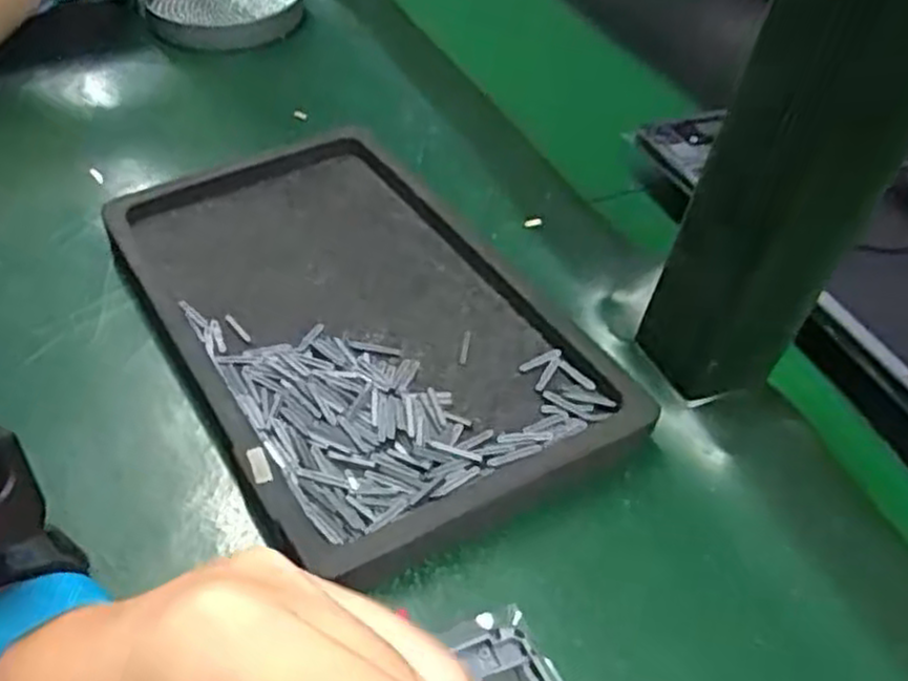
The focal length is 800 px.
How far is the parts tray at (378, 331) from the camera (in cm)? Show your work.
Endpoints: (283, 149), (487, 528)
Physical size ≈ 19.7 cm
Size in pixels = √((487 − 283)² + (528 − 149)²) = 430 px
Depth = focal length × physical size / size in pixels = 800 × 19.7 / 430 = 36.7 cm
